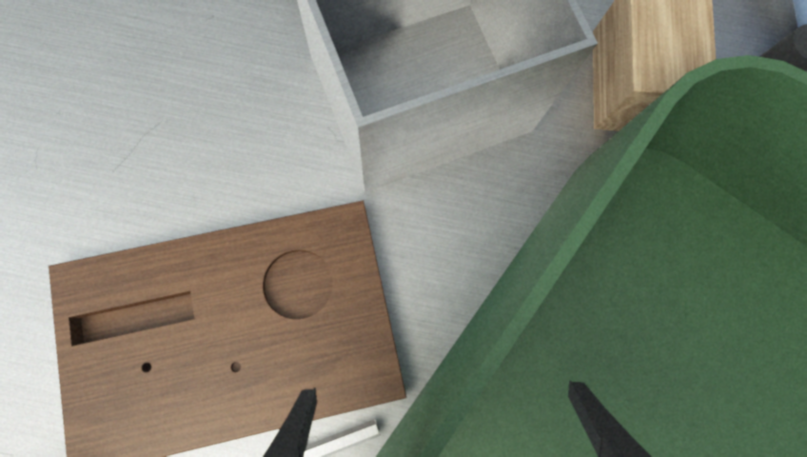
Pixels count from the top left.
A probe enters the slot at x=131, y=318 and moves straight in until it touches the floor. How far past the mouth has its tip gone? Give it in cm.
1.0
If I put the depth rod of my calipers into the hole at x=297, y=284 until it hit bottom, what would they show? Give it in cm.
0.5
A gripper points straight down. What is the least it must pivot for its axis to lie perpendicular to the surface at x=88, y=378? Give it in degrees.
0
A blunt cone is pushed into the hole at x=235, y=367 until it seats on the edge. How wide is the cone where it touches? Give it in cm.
0.4
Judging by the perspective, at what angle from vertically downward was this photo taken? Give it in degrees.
12
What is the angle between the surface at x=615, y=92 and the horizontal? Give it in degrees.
90
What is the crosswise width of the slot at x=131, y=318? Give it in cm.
1.2
